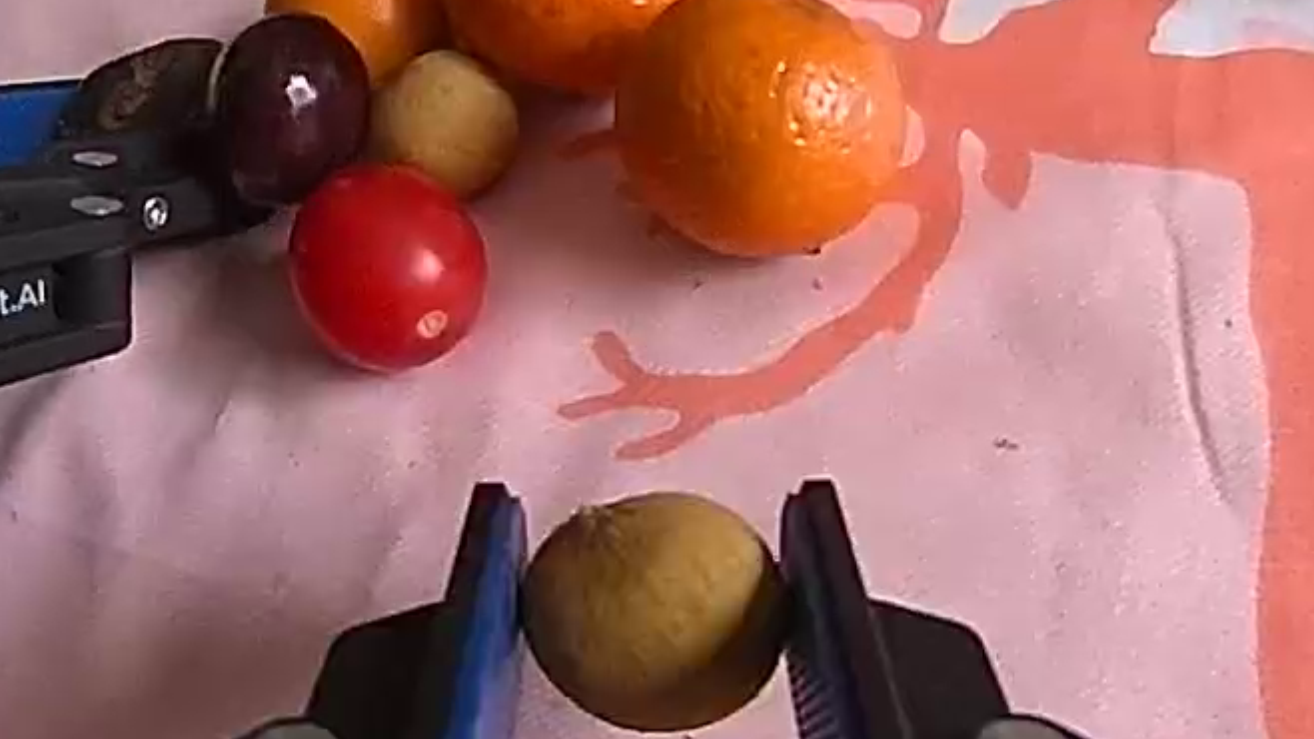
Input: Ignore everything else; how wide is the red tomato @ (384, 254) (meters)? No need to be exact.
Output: 0.03 meters
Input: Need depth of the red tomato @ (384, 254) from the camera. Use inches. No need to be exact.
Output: 7 inches
